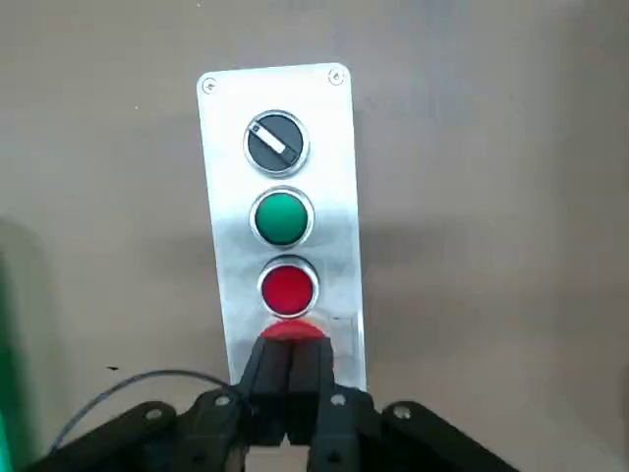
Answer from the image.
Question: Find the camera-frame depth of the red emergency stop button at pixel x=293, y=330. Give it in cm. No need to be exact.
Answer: Approx. 17 centimeters

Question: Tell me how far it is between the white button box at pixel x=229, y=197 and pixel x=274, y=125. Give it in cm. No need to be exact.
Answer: Approx. 4 centimeters

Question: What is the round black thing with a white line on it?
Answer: It is a rotary selector switch.

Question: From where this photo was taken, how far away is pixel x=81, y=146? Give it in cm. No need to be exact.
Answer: Approx. 24 centimeters

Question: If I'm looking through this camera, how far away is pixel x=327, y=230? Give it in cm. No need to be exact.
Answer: Approx. 18 centimeters

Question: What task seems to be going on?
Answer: The gripper seems to be reaching for or pressing a control on the panel.

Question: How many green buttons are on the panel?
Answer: There is one green button on the panel.

